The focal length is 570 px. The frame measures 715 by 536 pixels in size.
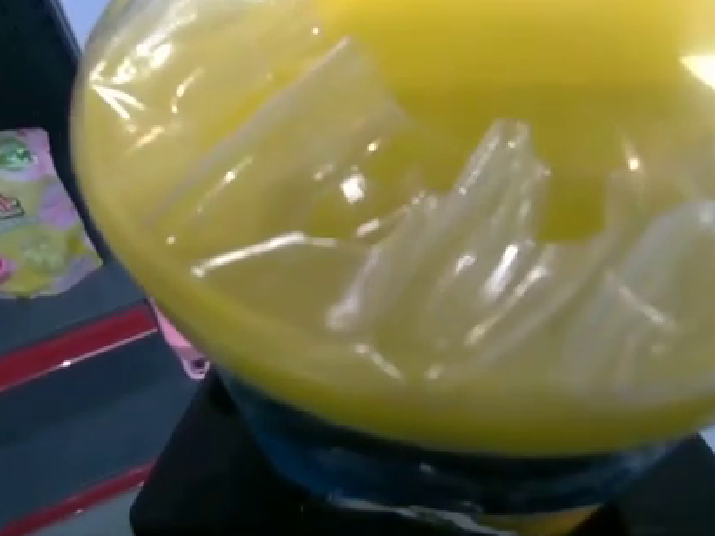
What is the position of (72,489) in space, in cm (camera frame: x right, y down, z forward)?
(-47.4, 36.9, 95.5)

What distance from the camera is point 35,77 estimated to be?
2.256ft

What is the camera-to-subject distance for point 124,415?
1.013 m

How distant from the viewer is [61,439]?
0.987m

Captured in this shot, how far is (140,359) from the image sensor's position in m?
1.056

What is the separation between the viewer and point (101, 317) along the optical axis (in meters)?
0.680

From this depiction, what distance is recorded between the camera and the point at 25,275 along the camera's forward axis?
652mm

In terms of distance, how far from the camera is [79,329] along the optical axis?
26.48 inches

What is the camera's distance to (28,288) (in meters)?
0.666

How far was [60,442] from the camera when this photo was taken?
98.5 cm

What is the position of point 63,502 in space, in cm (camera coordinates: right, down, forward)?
(-48.6, 38.7, 95.2)
